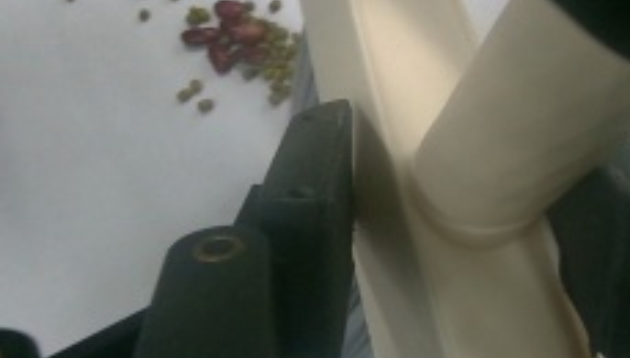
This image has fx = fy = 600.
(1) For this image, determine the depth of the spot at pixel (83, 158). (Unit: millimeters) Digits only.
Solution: 239
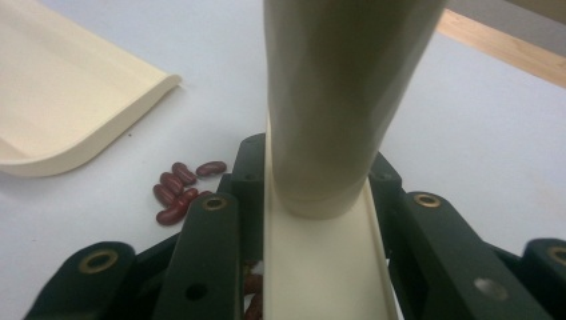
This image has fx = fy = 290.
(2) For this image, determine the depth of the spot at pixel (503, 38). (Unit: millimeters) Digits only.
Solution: 326
